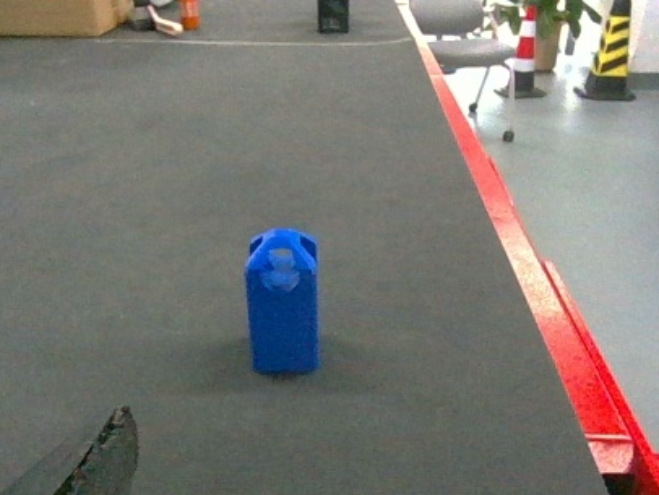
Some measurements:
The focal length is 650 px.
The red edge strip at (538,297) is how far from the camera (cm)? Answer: Close to 54.1 cm.
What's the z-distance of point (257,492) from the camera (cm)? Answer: Maybe 35.4 cm.
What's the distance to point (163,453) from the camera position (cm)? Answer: Close to 37.9 cm.
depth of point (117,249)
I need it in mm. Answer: Approximately 616 mm.
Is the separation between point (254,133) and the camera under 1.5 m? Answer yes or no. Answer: Yes.
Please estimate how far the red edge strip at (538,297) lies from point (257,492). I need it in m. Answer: I get 0.301 m.
